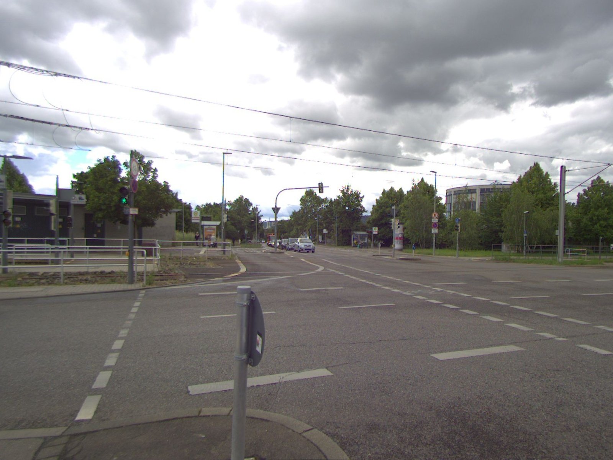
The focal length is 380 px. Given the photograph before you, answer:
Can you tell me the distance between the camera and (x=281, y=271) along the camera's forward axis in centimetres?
1611

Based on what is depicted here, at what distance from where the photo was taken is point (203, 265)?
17.6m

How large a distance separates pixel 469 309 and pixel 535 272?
1299cm

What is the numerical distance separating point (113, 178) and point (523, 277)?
26.3m

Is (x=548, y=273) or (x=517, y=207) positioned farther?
(x=517, y=207)

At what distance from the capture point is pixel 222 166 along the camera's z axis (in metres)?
32.2

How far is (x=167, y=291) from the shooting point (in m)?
10.2

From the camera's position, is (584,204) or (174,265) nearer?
(174,265)

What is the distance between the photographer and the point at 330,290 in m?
10.7

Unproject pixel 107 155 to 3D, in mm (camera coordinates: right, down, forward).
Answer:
(-14369, -5158, 27721)

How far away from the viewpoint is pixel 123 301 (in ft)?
28.2

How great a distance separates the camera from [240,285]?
11840mm

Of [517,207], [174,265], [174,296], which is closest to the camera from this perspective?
[174,296]

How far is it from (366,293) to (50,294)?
7847 mm

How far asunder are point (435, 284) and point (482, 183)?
6979cm

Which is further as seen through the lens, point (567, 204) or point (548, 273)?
point (567, 204)

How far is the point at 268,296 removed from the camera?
376 inches

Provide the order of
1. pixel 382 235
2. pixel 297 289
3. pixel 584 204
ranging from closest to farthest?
1. pixel 297 289
2. pixel 584 204
3. pixel 382 235

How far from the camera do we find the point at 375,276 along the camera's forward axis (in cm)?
1475

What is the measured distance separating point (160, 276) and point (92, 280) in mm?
2356

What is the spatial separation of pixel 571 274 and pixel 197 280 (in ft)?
55.2

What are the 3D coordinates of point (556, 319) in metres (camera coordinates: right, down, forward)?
(4.87, 1.67, 7.23)

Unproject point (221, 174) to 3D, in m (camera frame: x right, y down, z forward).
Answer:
(-7.19, -4.54, 32.12)
